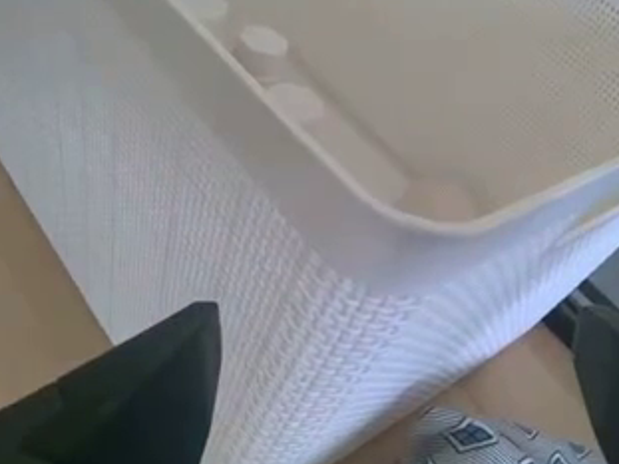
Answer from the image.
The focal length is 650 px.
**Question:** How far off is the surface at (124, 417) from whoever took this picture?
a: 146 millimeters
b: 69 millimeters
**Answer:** b

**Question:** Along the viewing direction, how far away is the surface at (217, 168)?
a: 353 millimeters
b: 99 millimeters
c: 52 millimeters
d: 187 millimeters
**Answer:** d

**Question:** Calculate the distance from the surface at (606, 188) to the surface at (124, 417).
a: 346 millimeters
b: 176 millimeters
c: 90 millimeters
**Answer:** b

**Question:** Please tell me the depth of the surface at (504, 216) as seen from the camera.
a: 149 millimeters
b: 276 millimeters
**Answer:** a

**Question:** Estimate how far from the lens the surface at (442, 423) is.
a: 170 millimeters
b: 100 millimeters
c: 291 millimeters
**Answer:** c

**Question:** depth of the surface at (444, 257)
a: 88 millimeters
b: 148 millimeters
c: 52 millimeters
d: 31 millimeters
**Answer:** b

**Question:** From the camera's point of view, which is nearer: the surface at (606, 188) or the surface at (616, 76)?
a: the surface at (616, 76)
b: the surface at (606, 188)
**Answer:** b

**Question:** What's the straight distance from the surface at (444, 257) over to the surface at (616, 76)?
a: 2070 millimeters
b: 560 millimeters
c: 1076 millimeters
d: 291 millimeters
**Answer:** d

